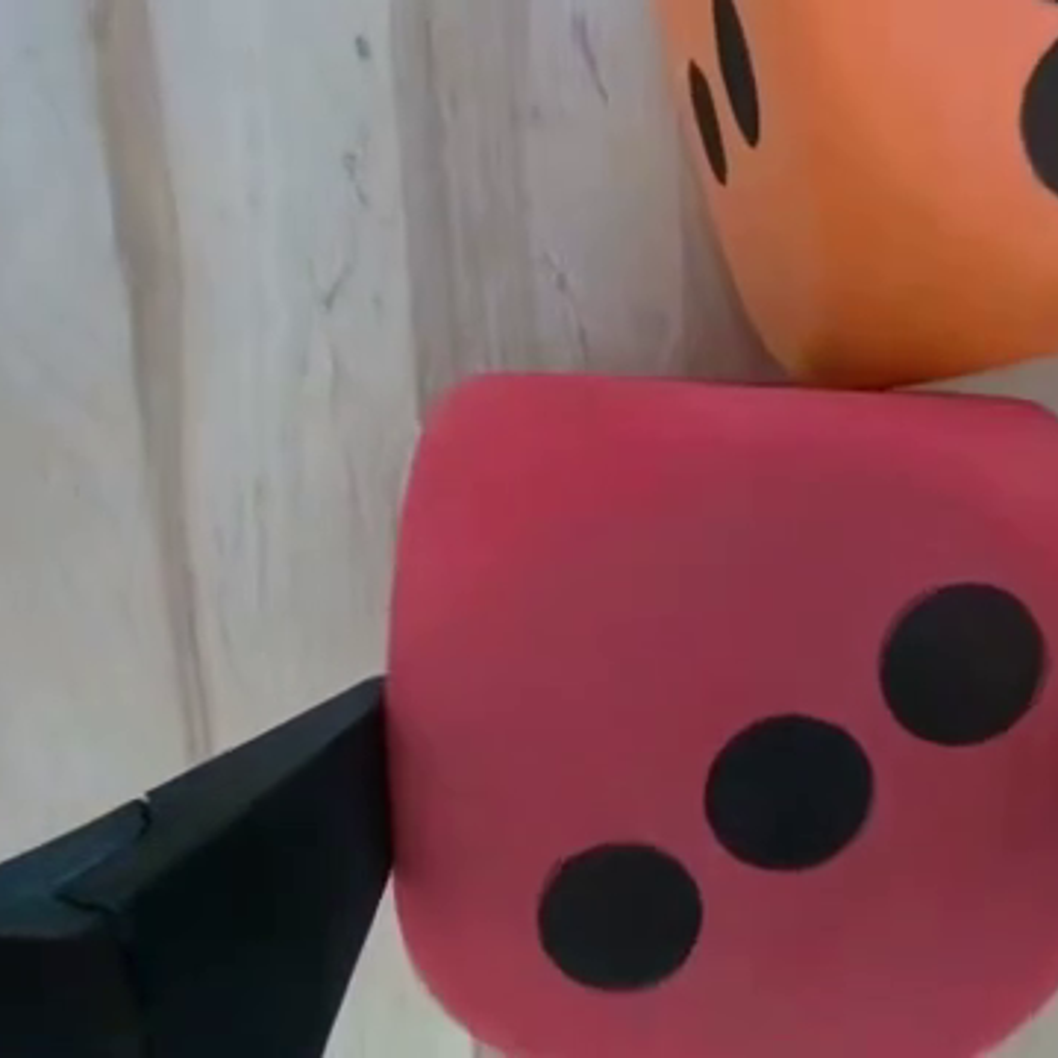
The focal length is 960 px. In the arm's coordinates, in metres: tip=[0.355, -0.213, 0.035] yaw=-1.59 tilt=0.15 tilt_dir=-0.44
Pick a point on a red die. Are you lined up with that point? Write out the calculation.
Red die: at (742, 706)
Where the gripper would land: (750, 705)
Offset right in the picture ≈ -0.003 m
Offset up in the picture ≈ 0.006 m
Picture right, in the arm's axes = (cos(yaw), sin(yaw)) = (cos(-1.59), sin(-1.59)) = (-0.019, -1.000)
Picture up, in the arm's axes = (-sin(yaw), cos(yaw)) = (1.000, -0.019)
Move = offset right * picture right + offset up * picture up = -0.003 * (-0.019, -1.000) + 0.006 * (1.000, -0.019) = (0.006, 0.003) m
Goal = tip + move = (0.355, -0.213) + (0.006, 0.003) = (0.361, -0.210) m
Length of the move = sqrt(0.006^2 + 0.003^2) = 0.007 m
Lined up (within 0.02 m)? 0.007 < 0.02, so yes
